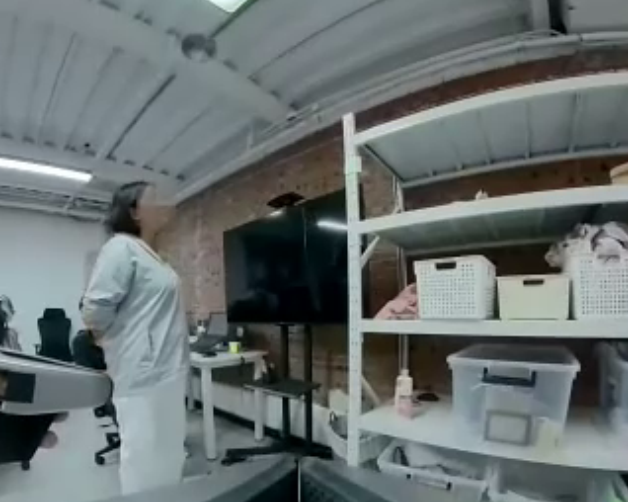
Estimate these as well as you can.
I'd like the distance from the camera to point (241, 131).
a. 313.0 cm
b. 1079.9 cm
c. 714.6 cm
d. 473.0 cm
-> a. 313.0 cm
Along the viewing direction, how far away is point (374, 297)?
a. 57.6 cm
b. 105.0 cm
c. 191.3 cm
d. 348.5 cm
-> c. 191.3 cm
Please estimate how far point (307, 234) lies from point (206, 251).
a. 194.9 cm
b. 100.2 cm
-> a. 194.9 cm
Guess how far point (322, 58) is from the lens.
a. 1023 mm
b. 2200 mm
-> b. 2200 mm
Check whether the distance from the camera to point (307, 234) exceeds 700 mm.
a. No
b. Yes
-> b. Yes
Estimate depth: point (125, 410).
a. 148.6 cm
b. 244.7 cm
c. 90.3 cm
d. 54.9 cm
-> c. 90.3 cm
